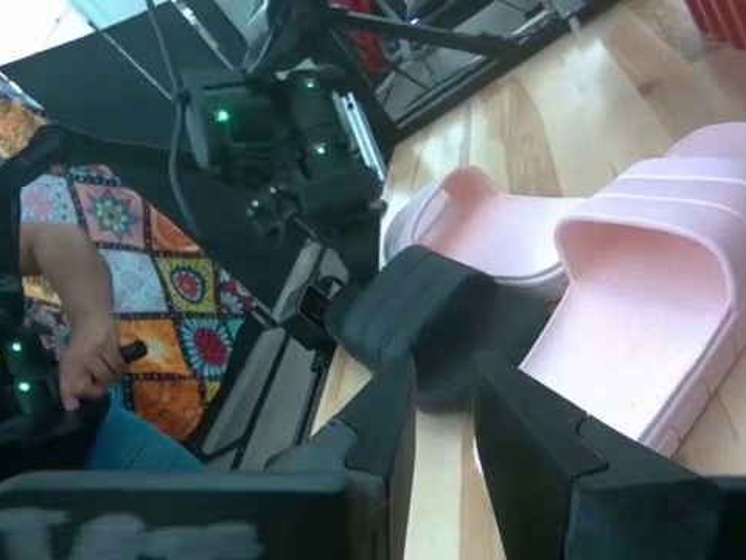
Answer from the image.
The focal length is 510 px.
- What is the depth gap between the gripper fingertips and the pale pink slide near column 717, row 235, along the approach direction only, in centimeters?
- Estimated 11.3 centimeters.
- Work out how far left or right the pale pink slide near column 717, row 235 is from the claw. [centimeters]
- Maybe 12.7 centimeters right.
